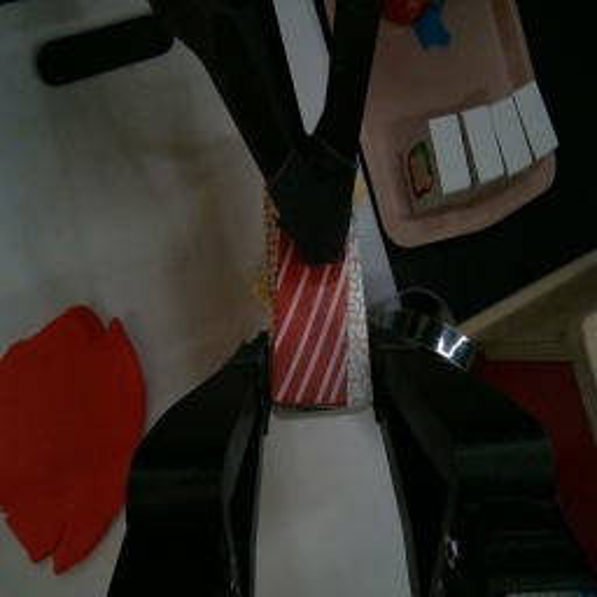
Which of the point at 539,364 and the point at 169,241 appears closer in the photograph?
the point at 539,364

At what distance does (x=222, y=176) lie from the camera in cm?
24.1

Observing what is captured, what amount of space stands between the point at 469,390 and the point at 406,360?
0.82 inches

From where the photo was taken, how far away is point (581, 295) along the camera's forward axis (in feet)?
0.78

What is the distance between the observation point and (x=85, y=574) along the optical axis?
198 millimetres

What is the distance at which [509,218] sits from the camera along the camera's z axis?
28.5 centimetres

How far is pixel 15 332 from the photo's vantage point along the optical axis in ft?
0.68

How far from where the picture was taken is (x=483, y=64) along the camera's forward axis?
29.8cm

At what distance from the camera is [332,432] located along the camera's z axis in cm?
23.4

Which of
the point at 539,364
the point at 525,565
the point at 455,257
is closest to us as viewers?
the point at 525,565

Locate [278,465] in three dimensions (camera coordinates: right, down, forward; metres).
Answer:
(-0.013, 0.078, 0.225)

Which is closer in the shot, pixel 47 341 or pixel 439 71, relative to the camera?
pixel 47 341

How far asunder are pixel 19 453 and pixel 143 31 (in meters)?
0.21

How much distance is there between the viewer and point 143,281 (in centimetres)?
22.3

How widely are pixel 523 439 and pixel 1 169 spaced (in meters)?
0.28

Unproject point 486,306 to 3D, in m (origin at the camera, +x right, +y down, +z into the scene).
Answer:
(0.138, 0.006, 0.271)

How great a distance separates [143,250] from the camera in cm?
22.5

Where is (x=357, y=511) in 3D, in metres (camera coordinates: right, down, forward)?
(0.037, 0.102, 0.231)

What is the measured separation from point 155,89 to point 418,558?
0.24 meters

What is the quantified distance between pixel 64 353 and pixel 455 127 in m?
0.26

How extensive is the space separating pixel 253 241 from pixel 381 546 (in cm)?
16.8

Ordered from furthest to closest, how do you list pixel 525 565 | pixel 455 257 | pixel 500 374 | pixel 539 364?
pixel 455 257
pixel 500 374
pixel 539 364
pixel 525 565

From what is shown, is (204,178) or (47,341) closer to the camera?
(47,341)
